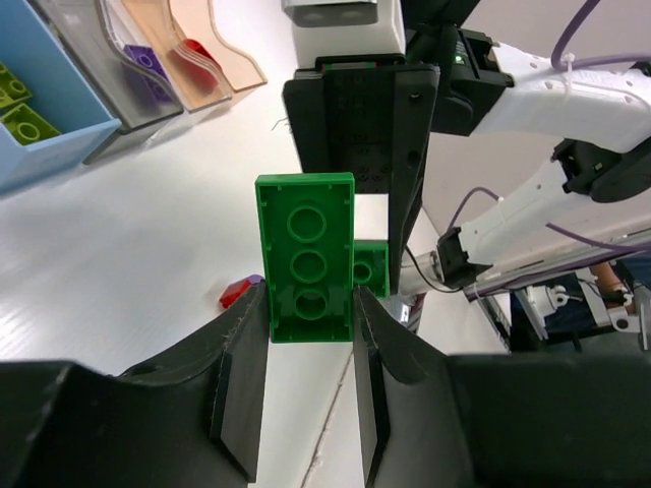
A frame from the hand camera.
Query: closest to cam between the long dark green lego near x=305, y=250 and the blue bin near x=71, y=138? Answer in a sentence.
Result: Of the long dark green lego near x=305, y=250 and the blue bin near x=71, y=138, the shallower in depth is the long dark green lego.
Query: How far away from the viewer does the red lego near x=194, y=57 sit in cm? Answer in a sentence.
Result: Measured from the camera, the red lego near x=194, y=57 is 44.6 cm away.
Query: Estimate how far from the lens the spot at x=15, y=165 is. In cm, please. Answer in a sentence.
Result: The spot at x=15, y=165 is at a depth of 24.5 cm.
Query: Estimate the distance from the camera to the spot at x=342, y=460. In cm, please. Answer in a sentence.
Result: Looking through the camera, the spot at x=342, y=460 is about 45.1 cm away.
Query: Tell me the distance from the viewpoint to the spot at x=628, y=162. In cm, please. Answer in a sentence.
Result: The distance from the camera to the spot at x=628, y=162 is 39.9 cm.
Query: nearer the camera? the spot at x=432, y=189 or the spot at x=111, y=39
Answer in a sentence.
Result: Of the two, the spot at x=432, y=189 and the spot at x=111, y=39, the one nearest the camera is the spot at x=111, y=39.
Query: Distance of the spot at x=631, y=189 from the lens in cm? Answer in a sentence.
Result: From the viewpoint of this photo, the spot at x=631, y=189 is 43.4 cm away.
